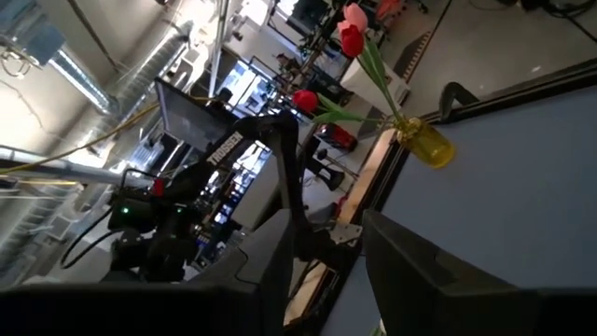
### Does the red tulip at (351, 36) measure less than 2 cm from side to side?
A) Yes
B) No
B)

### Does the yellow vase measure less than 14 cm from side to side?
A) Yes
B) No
A)

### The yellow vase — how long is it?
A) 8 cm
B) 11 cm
B)

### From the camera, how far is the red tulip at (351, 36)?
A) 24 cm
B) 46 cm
B)

